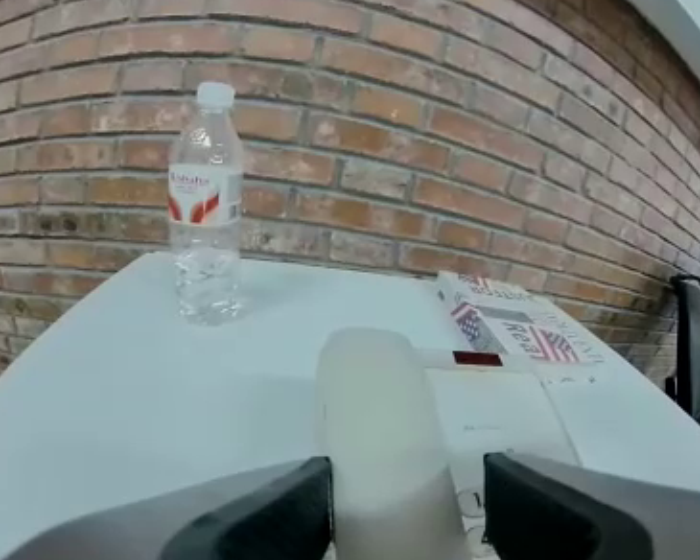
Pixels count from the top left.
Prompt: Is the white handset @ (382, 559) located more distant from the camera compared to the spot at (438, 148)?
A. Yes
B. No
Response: B.

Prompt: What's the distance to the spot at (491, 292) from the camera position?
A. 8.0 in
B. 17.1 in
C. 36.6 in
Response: B.

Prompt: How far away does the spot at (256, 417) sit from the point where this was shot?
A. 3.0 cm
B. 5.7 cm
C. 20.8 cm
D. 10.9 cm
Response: C.

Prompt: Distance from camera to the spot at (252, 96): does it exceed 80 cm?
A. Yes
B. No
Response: B.

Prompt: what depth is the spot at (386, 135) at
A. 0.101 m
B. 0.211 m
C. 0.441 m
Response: C.

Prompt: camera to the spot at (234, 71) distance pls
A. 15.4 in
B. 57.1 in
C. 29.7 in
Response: A.

